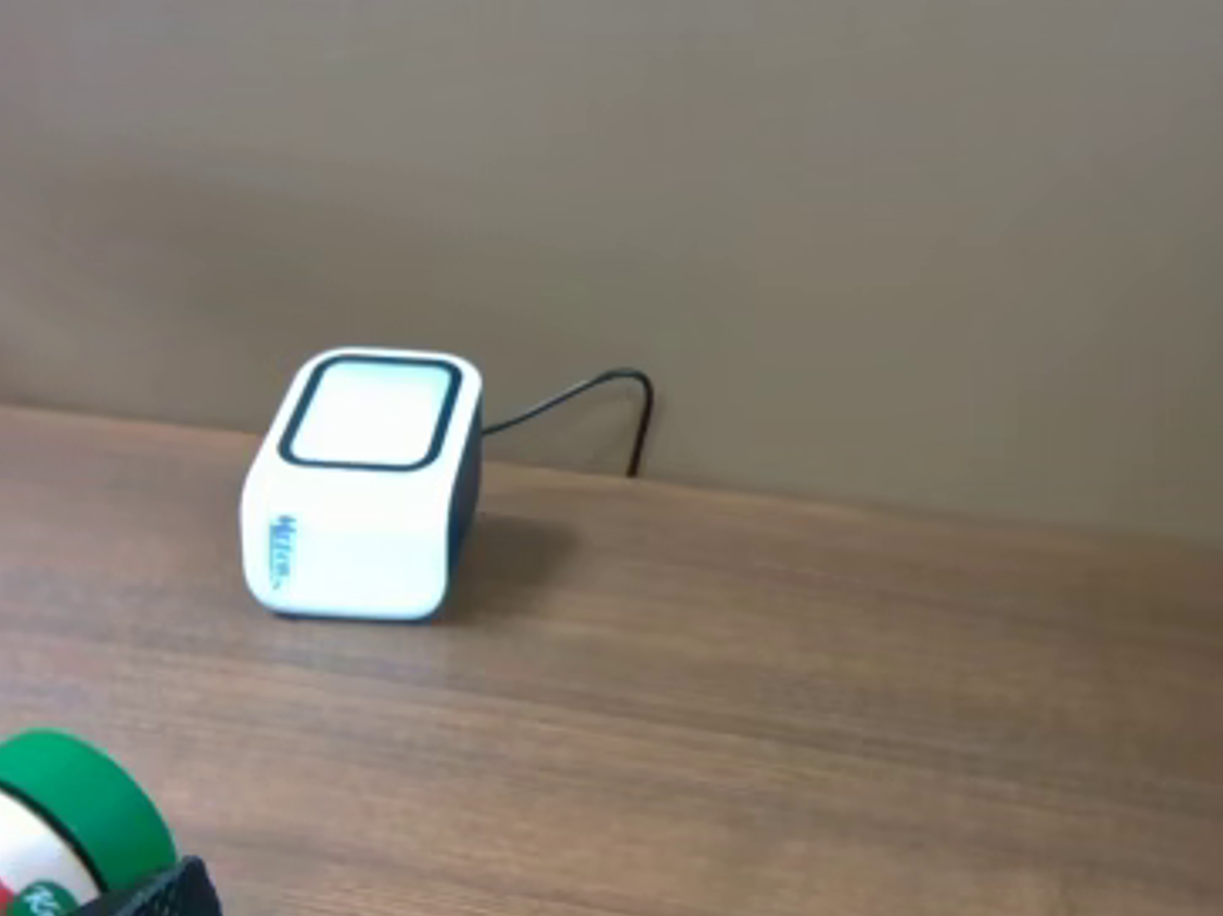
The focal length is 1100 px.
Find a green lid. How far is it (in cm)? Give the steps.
Position in the image: (48, 766)
Edges: (56, 828), (106, 760)
Apparent size = √((106 - 56)² + (828 - 760)²) = 84 px
Actual size ≈ 2.1 cm
Depth = focal length × actual size / apparent size = 1100 × 2.1 / 84 = 27.5 cm
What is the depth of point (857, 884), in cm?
36.2
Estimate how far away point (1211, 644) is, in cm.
52.1
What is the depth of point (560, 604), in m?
0.512
